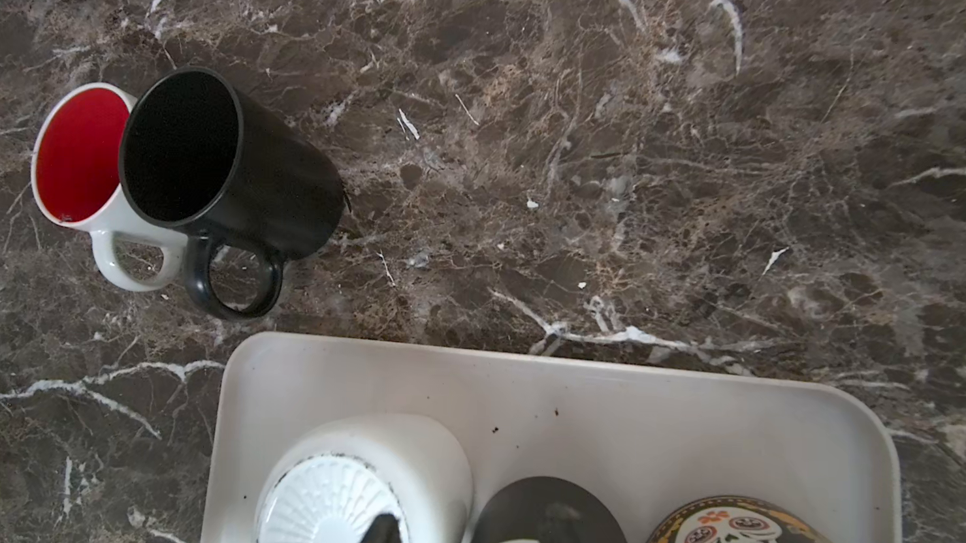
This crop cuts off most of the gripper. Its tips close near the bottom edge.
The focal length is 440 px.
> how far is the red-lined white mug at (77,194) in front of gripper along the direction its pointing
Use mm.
226 mm
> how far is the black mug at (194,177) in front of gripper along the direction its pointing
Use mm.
213 mm
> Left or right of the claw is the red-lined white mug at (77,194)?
left
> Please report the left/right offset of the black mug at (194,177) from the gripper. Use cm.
left by 17.0 cm
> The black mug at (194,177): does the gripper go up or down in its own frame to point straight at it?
up
